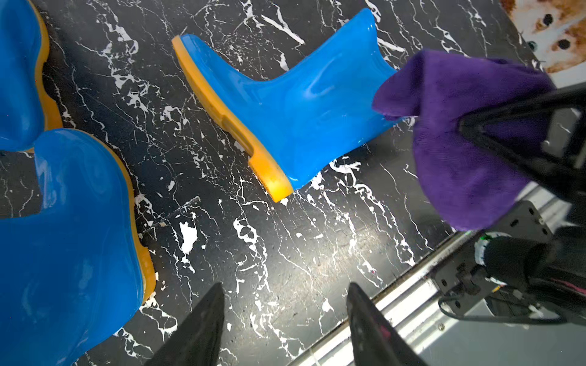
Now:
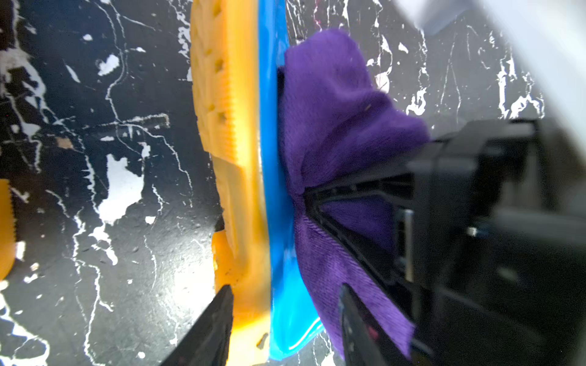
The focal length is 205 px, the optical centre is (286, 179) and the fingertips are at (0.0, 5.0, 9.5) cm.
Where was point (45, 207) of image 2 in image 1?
[161, 254]
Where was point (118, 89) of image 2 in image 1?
[176, 193]
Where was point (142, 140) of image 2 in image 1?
[191, 211]
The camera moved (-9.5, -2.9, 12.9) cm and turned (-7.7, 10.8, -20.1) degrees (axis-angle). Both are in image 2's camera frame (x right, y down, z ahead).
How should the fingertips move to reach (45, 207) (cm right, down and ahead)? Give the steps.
Match in image 1: (161, 254)
Lens distortion: small
Corrected for the turn = (161, 254) rotated by (7.7, -10.8, 20.1) degrees = (89, 174)
Disparity in x = 89 - 45 = 44 px
Pixels from centre = 89 - 286 = -197 px
Depth = (focal length * move right - pixels from centre * move ahead) / disparity = (205 * (-9.5) - (-197) * 12.9) / 44 = (-1947.5 - (-2541.3)) / 44 = 593.8 / 44 = 13.5 cm
Right of the camera = (x - centre x) * depth / focal length = (45 - 286) * 13.5 / 205 = -15.9 cm
Down from the camera = (y - centre y) * depth / focal length = (207 - 179) * 13.5 / 205 = 1.8 cm
Offset = (right, down, depth) - fingertips = (-15.9, 1.8, 13.5) - (0.0, 5.0, 9.5) = (-15.9, -3.2, 4.0) cm
Is that point where the fingertips would close? no
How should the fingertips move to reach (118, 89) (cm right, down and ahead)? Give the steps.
Match in image 1: (176, 193)
Lens distortion: small, but non-square pixels can throw off triangulation
Estimated depth ~ 13.1 cm
Right of the camera ~ -10.8 cm
Down from the camera ~ -5.4 cm
Offset = (right, down, depth) - fingertips = (-10.8, -5.4, 13.1) - (0.0, 5.0, 9.5) = (-10.8, -10.4, 3.6) cm
Is that point where the fingertips would close? no
